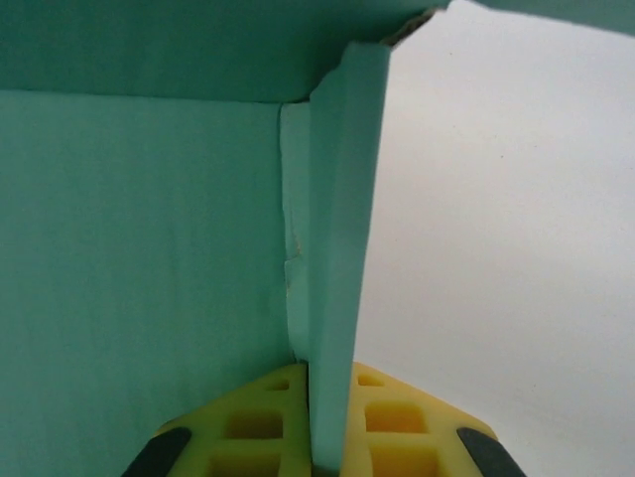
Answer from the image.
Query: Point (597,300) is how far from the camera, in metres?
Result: 0.241 m
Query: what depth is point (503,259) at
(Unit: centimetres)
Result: 25.7 cm
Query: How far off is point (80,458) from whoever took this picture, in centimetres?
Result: 8.3 cm
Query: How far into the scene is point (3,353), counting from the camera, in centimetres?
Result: 7.4 cm
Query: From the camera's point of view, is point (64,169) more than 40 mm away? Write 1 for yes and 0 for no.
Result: 1
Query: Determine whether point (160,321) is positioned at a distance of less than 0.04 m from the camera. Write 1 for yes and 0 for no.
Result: 0
